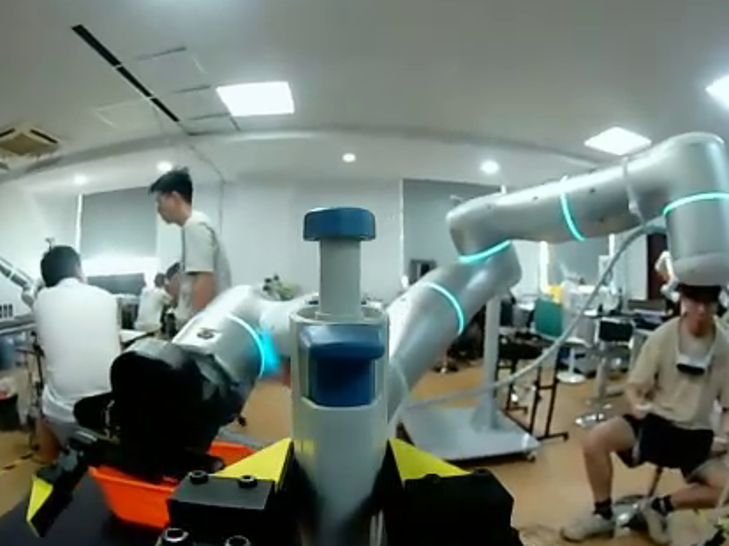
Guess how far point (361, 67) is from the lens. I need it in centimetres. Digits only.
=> 250
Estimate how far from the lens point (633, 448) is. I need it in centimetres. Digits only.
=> 118
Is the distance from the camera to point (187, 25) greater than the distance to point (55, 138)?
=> No.
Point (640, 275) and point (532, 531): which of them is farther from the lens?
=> point (640, 275)
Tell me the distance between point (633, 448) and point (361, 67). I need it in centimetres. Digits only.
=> 287
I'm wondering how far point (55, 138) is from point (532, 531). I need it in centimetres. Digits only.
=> 506
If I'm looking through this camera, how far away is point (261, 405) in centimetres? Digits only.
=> 293
